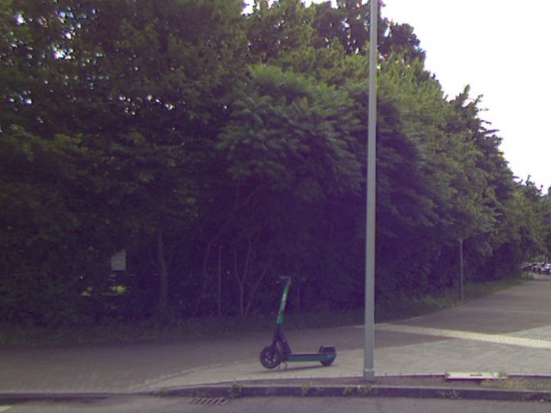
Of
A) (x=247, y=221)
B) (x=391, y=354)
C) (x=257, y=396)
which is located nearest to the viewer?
(x=257, y=396)

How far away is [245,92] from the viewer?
15692 millimetres

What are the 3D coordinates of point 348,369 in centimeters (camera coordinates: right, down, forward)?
(101, 215, 1126)

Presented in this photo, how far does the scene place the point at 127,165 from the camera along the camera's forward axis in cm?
1564

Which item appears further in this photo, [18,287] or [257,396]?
[18,287]

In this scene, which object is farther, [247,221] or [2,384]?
[247,221]

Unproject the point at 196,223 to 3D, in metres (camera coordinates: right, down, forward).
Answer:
(-1.68, 0.37, 18.18)

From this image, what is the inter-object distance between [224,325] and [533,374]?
24.5ft

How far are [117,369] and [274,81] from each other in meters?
6.46

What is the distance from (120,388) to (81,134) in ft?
22.0

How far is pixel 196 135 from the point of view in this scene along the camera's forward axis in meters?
16.2

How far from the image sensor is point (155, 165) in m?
15.6

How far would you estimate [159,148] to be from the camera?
15777 mm

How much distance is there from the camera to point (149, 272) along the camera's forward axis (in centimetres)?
1962

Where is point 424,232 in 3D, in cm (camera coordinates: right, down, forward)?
(431, 73, 2366)

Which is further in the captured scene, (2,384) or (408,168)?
(408,168)

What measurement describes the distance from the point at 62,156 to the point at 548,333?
9.30 metres

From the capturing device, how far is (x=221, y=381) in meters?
10.6

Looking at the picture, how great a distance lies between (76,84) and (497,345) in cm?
902

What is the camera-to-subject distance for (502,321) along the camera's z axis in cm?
1720

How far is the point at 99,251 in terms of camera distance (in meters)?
17.4

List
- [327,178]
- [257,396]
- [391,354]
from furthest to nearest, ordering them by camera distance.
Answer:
[327,178]
[391,354]
[257,396]

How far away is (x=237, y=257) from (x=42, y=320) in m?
4.96
